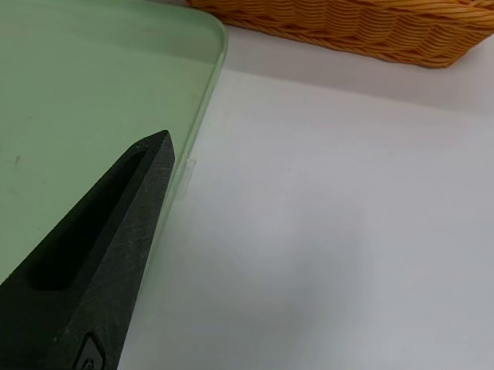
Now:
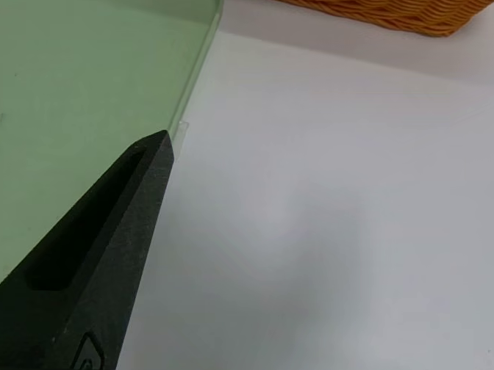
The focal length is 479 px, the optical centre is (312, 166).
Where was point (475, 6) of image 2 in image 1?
[471, 41]
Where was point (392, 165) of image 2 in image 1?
[394, 197]
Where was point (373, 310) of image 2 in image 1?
[377, 343]
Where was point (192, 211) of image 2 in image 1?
[200, 247]
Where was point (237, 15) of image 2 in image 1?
[242, 52]
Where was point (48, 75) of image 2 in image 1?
[61, 117]
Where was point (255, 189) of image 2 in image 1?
[261, 225]
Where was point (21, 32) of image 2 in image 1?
[35, 76]
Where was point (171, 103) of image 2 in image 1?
[179, 142]
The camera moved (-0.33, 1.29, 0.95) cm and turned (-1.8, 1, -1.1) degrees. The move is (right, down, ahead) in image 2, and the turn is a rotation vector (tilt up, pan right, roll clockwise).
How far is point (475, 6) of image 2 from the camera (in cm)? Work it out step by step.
Match in image 1: (471, 41)
Lens distortion: small
With the camera's turn undone = (471, 41) rotated by (1.8, -1, 1.1) degrees = (466, 29)
Parallax in y = 29 - 6 = 23 px
Pixels from centre = 29 - 166 = -137 px
Depth = (focal length × move down - pixels from centre × move ahead) / parallax = (479 × 1.29 - (-137) × 0.95) / 23 = (617.91 - (-130.15)) / 23 = 748.06 / 23 = 32.5 cm
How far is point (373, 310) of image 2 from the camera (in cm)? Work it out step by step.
Match in image 1: (377, 343)
Lens distortion: small
With the camera's turn undone = (377, 343) rotated by (1.8, -1, 1.1) degrees = (365, 327)
Parallax in y = 327 - 310 = 17 px
Pixels from centre = 327 - 166 = 161 px
Depth = (focal length × move down - pixels from centre × move ahead) / parallax = (479 × 1.29 - 161 × 0.95) / 17 = (617.91 - 152.95) / 17 = 464.96 / 17 = 27.4 cm
